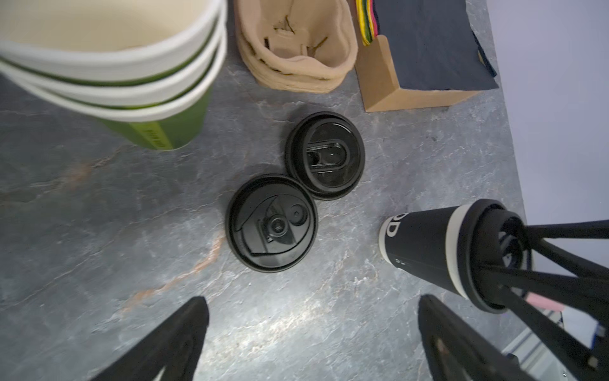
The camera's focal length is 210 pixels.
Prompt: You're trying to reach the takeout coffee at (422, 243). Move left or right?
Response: right

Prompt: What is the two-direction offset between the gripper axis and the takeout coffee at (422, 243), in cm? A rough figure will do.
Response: right 12 centimeters; down 6 centimeters

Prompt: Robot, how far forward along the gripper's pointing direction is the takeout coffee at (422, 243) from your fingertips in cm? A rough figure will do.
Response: 11 centimeters

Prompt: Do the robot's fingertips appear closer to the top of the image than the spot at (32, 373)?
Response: yes

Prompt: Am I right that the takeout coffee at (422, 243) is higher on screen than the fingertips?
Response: yes

